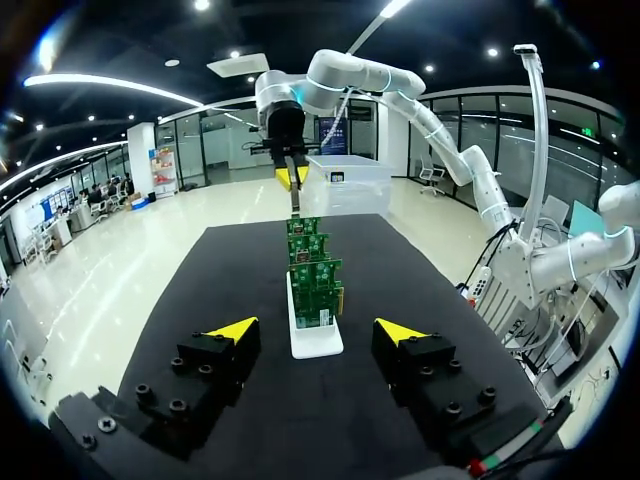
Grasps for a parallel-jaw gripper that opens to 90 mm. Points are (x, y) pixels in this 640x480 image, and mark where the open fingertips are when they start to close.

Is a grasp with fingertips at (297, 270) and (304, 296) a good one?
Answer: Yes

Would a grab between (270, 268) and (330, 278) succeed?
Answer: No

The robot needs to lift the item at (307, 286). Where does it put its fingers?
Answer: [[284, 283], [346, 278]]

